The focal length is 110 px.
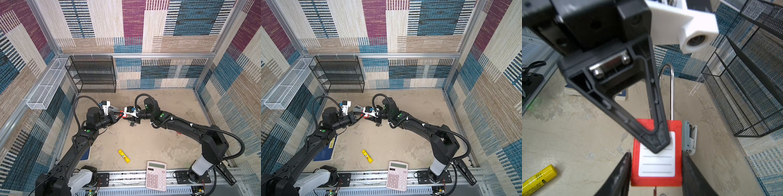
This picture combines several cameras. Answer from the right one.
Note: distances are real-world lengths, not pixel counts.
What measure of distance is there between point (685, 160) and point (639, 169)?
0.034 metres

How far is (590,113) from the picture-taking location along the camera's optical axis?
0.345 meters

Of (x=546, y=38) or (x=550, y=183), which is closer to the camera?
(x=546, y=38)

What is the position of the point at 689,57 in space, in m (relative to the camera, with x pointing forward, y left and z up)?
(0.612, -0.210, 0.212)

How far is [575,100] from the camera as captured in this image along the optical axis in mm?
356

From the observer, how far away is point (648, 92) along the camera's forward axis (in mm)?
88

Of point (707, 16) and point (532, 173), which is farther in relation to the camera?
point (532, 173)

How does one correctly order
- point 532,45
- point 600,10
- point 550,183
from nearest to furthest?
point 600,10, point 550,183, point 532,45

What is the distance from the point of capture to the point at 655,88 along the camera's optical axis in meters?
0.087

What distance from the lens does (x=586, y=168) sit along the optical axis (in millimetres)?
262

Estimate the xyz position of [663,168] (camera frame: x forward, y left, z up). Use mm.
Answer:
(78, -8, -47)

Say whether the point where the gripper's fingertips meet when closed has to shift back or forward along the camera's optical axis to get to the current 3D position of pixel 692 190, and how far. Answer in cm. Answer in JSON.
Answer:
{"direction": "back", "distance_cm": 2.8}

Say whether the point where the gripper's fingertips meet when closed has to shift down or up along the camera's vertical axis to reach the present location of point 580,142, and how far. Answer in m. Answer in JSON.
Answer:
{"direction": "down", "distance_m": 0.057}

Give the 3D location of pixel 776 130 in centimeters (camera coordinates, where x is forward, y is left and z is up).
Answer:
(36.7, -43.0, -10.6)

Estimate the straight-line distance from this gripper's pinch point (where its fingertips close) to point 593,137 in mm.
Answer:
272

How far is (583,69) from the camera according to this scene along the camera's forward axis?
72mm

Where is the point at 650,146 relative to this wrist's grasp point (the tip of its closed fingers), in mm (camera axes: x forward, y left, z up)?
(-13, 4, 16)

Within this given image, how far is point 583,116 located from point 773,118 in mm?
607

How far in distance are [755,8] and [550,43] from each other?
0.580m

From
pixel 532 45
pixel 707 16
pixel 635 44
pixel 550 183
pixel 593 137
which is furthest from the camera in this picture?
pixel 532 45

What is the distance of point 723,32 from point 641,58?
2.073ft

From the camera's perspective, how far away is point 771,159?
0.370 metres

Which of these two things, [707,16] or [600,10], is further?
[707,16]

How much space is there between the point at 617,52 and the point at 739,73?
61.5cm

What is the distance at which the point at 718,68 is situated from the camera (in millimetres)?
608

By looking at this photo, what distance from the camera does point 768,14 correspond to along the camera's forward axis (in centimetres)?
38.5

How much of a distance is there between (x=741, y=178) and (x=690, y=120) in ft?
0.773
